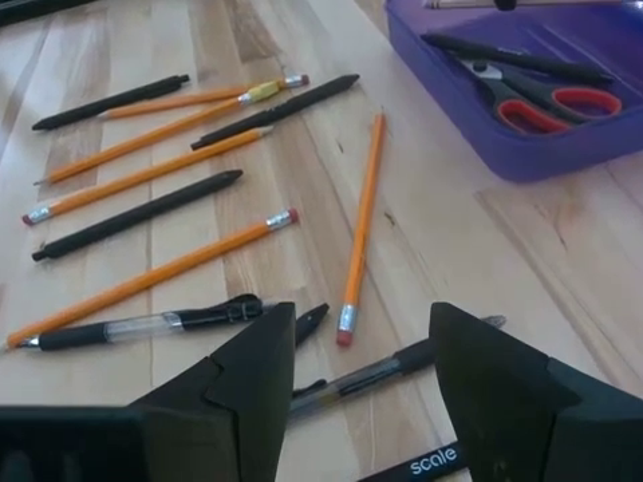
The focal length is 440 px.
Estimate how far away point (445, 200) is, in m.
0.259
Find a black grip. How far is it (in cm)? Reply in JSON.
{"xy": [85, 335], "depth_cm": 22.8}
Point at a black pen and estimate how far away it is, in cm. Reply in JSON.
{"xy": [338, 86], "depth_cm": 34.5}
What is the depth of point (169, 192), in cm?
30.2
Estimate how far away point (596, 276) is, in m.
0.212
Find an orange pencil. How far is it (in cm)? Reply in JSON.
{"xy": [277, 221], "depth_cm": 26.3}
